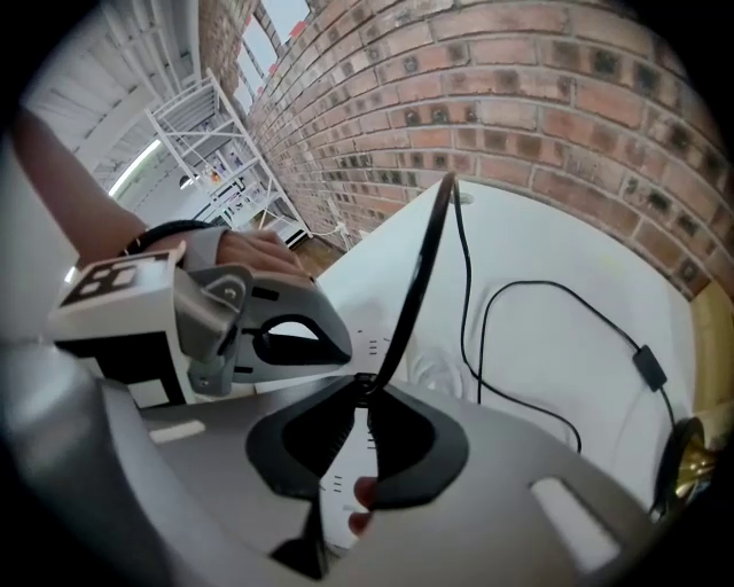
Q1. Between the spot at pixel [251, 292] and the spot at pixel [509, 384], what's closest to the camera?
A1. I'd say the spot at pixel [251, 292].

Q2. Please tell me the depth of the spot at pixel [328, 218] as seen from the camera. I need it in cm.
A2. Estimated at 120.6cm.

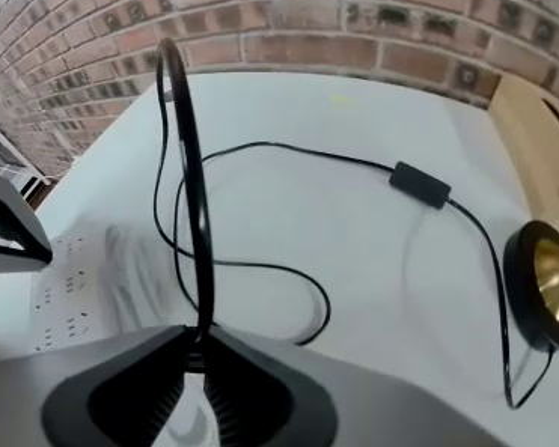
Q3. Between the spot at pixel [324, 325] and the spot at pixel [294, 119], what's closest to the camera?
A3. I'd say the spot at pixel [324, 325].

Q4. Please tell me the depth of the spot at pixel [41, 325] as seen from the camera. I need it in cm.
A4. Estimated at 12.0cm.

